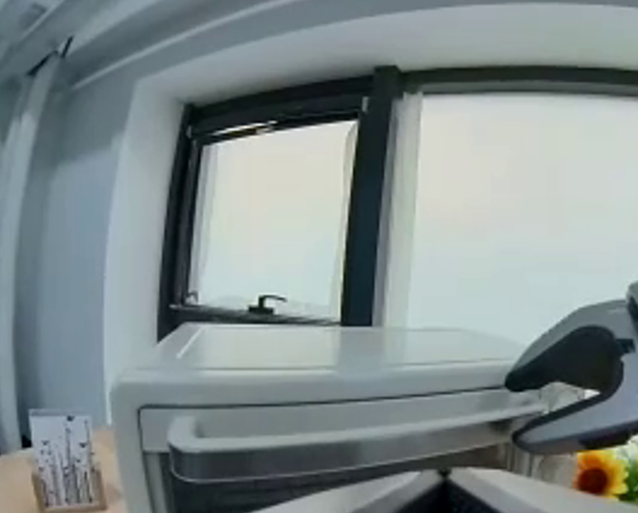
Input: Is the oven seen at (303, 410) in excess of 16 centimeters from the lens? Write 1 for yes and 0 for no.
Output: 1
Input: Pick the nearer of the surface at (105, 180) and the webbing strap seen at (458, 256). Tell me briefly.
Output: The camera can't see the webbing strap from here.
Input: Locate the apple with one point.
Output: The camera can't see the apple from here.
